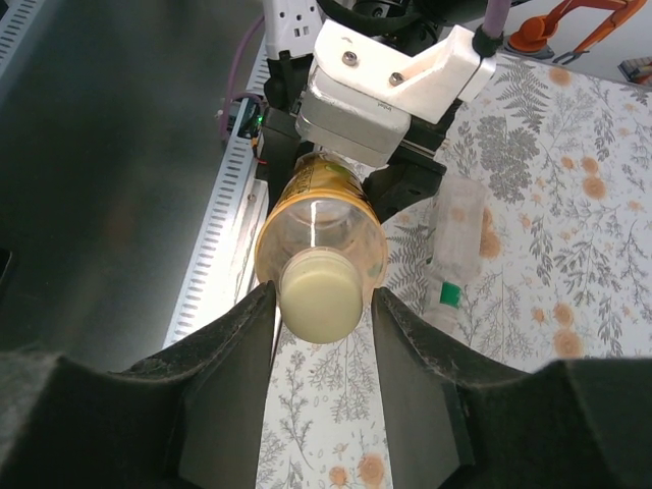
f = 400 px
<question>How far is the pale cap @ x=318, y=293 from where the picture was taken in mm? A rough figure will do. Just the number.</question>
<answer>141</answer>
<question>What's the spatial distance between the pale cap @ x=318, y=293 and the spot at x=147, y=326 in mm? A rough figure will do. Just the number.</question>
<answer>409</answer>
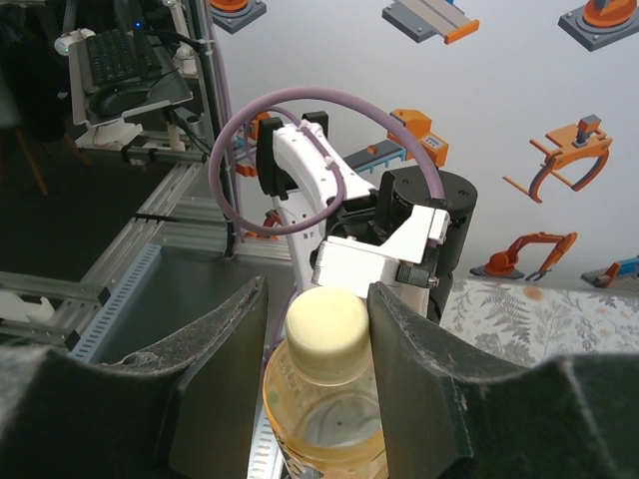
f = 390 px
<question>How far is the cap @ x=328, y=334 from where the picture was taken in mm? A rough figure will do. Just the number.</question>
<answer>130</answer>
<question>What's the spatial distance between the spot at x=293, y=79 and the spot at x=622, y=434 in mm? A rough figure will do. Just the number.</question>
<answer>740</answer>
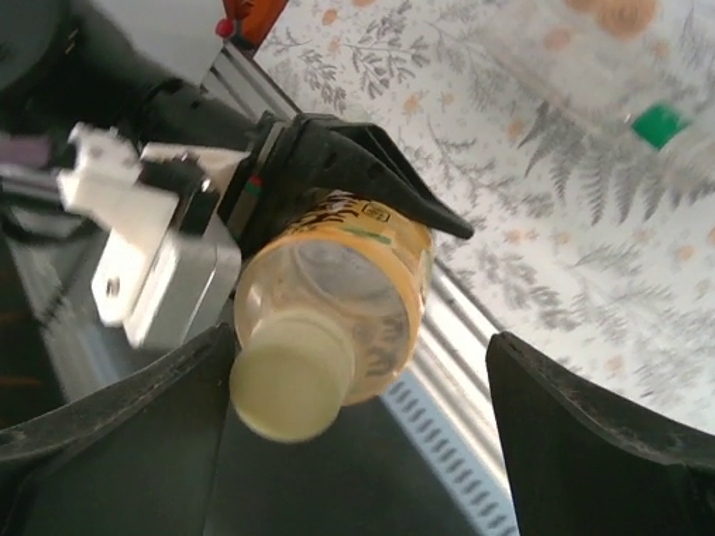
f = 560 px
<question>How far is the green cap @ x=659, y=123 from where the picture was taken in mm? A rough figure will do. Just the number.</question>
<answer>370</answer>
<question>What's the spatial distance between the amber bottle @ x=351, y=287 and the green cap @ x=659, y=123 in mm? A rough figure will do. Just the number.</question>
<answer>305</answer>
